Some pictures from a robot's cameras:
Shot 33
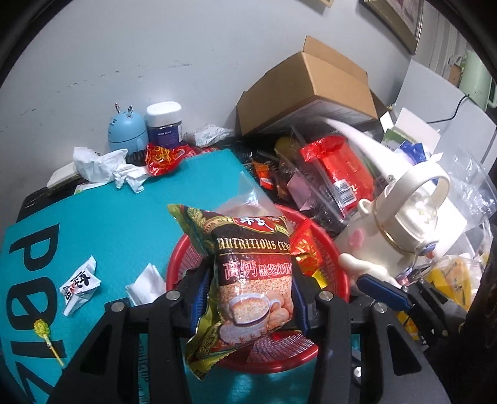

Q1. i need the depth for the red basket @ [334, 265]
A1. ~18.8 cm

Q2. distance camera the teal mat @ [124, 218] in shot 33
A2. ~24.6 cm

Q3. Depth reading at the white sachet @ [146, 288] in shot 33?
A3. ~16.5 cm

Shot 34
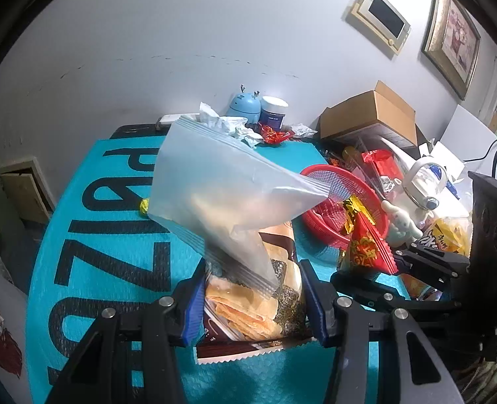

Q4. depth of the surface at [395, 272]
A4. ~10.3 cm

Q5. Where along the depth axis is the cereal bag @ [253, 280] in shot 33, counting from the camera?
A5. ~7.5 cm

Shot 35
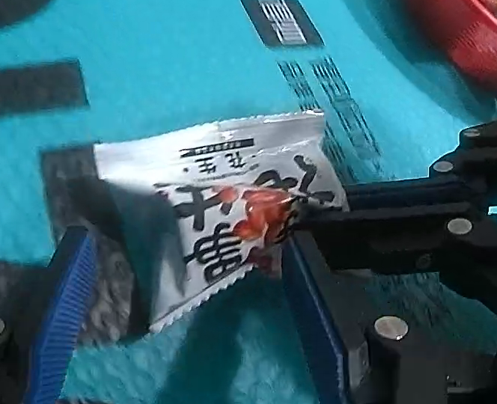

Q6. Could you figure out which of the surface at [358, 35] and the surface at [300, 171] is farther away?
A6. the surface at [358, 35]

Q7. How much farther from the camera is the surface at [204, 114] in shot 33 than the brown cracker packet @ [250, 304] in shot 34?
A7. 29.9 cm

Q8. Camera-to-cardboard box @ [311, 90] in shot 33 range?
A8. ~22.6 cm

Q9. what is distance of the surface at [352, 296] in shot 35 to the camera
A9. ~9.7 cm

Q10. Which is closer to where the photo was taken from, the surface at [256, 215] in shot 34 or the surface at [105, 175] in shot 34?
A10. the surface at [256, 215] in shot 34

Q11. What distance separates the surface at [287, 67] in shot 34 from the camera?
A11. ~46.6 cm

